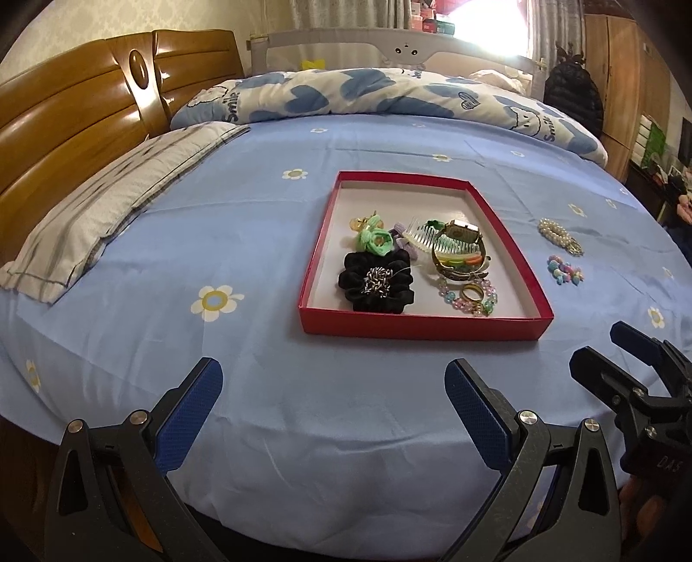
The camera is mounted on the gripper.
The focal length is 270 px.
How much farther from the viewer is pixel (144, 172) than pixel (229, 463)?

28.6 centimetres

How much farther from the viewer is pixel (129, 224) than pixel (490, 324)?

19.3 centimetres

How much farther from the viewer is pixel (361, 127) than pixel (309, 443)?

52.4 centimetres

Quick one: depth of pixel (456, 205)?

35.3 centimetres

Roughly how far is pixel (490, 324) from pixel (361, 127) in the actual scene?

68.7 centimetres

